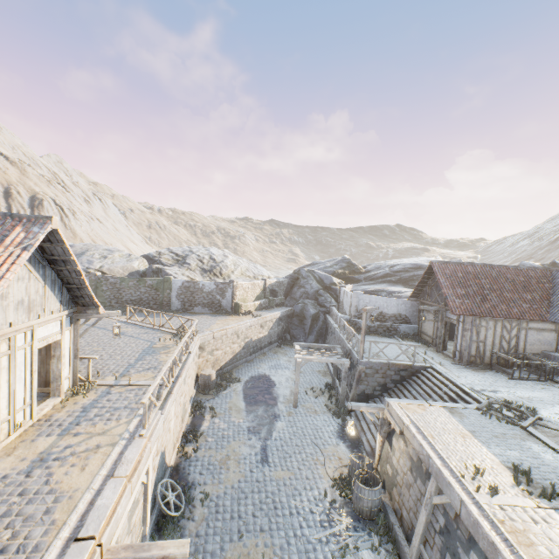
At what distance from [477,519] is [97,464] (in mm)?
8797

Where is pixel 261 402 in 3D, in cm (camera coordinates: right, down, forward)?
(-109, 745, 1697)

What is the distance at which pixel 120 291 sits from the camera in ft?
82.8

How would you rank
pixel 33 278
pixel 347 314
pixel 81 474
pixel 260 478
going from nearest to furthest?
pixel 81 474, pixel 33 278, pixel 260 478, pixel 347 314

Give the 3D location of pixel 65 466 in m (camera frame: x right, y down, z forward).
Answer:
(-5.18, 4.53, 6.76)

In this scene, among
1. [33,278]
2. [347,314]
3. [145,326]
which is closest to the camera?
[33,278]

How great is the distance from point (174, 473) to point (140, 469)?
4.94m

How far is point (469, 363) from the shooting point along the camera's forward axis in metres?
16.2

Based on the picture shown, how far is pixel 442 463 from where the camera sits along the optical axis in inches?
305

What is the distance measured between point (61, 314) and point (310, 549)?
10.7 metres

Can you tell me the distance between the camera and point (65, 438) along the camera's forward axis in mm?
7781

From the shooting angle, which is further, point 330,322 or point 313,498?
point 330,322

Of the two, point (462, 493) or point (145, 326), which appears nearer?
point (462, 493)

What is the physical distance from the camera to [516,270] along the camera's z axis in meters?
18.4

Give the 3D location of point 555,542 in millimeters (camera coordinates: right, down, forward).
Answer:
(5561, 5315, 5641)

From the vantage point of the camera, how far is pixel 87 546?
15.9 ft

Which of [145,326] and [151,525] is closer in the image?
[151,525]

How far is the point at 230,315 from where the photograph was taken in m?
25.8

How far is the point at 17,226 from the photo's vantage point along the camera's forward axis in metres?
6.96

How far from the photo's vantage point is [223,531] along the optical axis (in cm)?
880

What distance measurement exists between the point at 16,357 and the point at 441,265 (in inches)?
835

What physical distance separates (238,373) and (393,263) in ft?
94.0

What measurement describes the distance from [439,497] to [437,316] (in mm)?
12874
